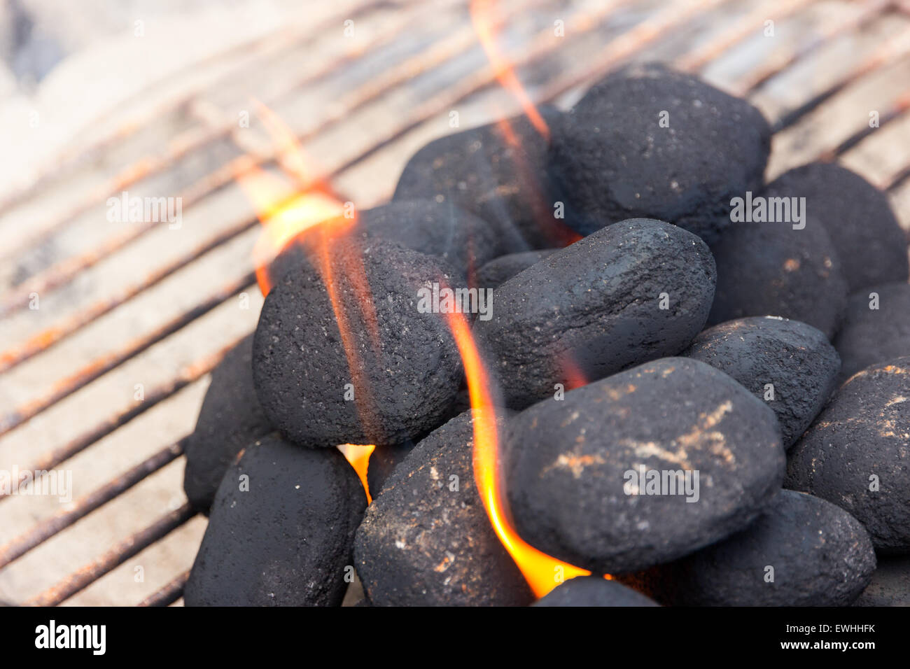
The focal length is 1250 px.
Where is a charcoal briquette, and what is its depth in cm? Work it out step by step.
Location: (642, 467)
Edge pixels: (508, 494), (778, 434)
Apparent size = sqrt((778 - 508)^2 + (494 - 434)^2) = 277 px
Actual size ≈ 5.7 cm
Depth = focal length * actual size / apparent size = 1250 * 5.7 / 277 = 25.7 cm
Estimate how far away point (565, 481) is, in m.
0.256
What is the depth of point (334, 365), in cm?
30.2
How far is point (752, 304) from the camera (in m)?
0.340
